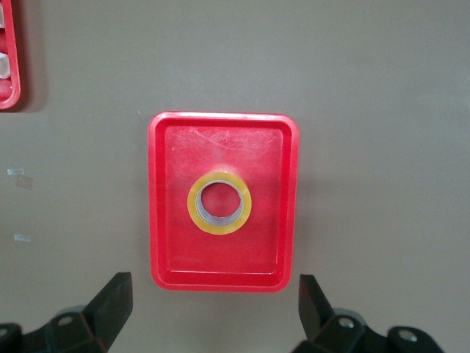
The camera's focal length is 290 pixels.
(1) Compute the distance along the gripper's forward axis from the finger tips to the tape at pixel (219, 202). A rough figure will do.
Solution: 0.38 meters.
